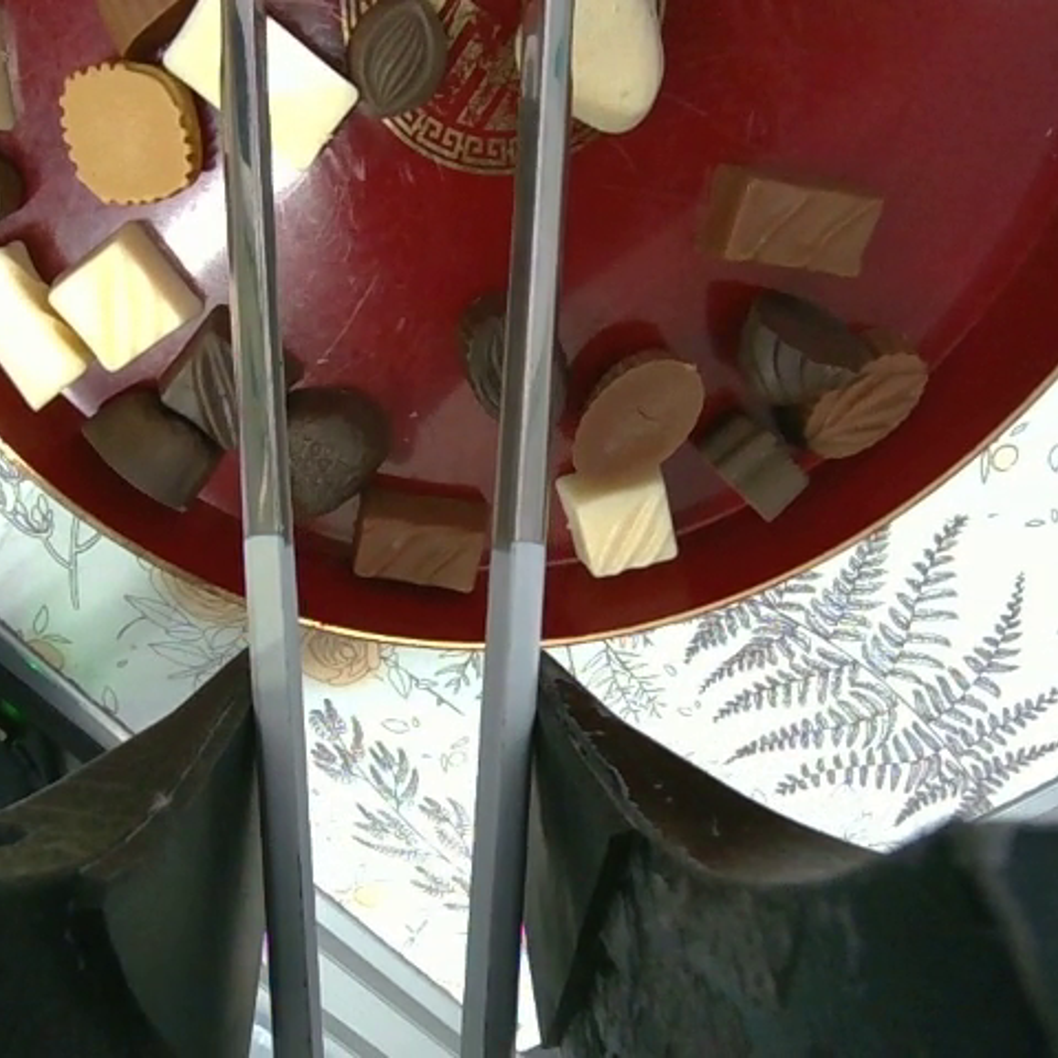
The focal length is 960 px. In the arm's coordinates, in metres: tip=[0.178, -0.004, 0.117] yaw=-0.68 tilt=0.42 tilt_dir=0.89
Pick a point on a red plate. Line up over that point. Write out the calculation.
Red plate: at (1026, 120)
Spot straight below the gripper: (400, 421)
Gap right in the image ≈ 0.145 m
Gap up in the image ≈ 0.071 m
Image right, in the arm's axes = (cos(yaw), sin(yaw)) = (cos(-0.68), sin(-0.68)) = (0.778, -0.629)
Image up, in the arm's axes = (-sin(yaw), cos(yaw)) = (0.629, 0.778)
Move = gap right · image right + gap up · image up = 0.145 · (0.778, -0.629) + 0.071 · (0.629, 0.778) = (0.157, -0.036) m
Target = tip + move = (0.178, -0.004) + (0.157, -0.036) = (0.335, -0.040) m
Distance to move = √(0.157² + (-0.036)²) = 0.161 m
Lined up already (within 0.02 m)? 0.161 ≥ 0.02, so no
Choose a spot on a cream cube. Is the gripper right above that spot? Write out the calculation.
Cream cube: at (122, 296)
Spot straight below the gripper: (400, 421)
Gap right in the image ≈ -0.064 m
Gap up in the image ≈ 0.037 m
Image right, in the arm's axes = (cos(yaw), sin(yaw)) = (cos(-0.68), sin(-0.68)) = (0.778, -0.629)
Image up, in the arm's axes = (-sin(yaw), cos(yaw)) = (0.629, 0.778)
Move = gap right · image right + gap up · image up = -0.064 · (0.778, -0.629) + 0.037 · (0.629, 0.778) = (-0.027, 0.069) m
Target = tip + move = (0.178, -0.004) + (-0.027, 0.069) = (0.151, 0.065) m
Distance to move = √((-0.027)² + 0.069²) = 0.074 m
Lined up (within 0.02 m)? 0.074 ≥ 0.02, so no
